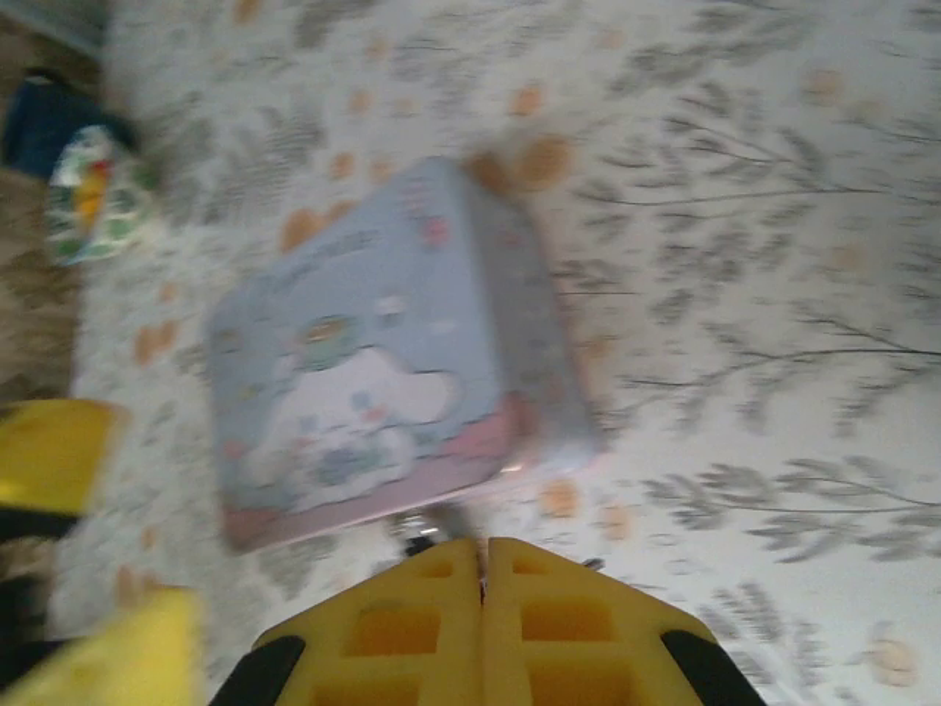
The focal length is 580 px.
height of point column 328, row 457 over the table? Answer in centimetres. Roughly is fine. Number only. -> 7
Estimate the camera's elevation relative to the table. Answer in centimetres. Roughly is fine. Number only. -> 24
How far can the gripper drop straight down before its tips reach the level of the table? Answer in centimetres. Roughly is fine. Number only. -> 16
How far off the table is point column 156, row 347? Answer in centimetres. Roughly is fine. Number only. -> 0
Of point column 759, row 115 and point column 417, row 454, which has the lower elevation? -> point column 759, row 115
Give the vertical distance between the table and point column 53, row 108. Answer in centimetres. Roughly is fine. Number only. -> 7
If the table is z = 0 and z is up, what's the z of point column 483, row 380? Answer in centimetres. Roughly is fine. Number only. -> 7
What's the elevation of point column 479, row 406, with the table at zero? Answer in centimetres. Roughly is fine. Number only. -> 7
